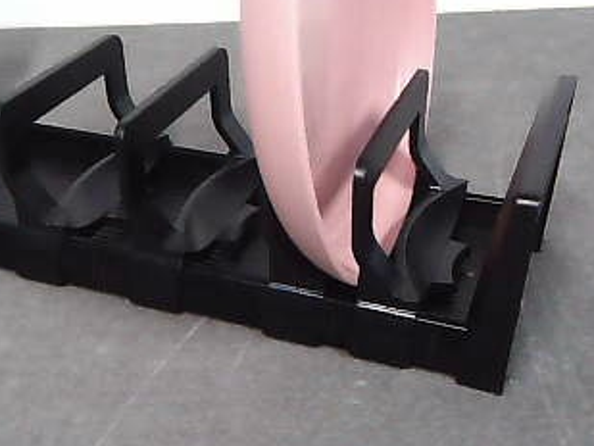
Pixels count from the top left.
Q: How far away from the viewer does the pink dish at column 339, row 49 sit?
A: 0.387 metres.
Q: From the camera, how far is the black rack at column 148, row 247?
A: 0.358 metres.
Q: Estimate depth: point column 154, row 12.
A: 0.705 metres.
